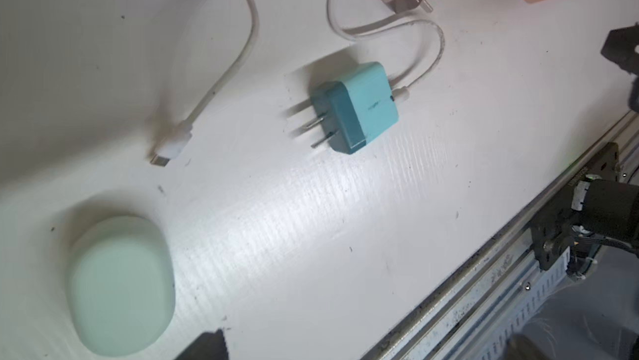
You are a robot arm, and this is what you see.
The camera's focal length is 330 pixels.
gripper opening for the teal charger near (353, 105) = 49 mm
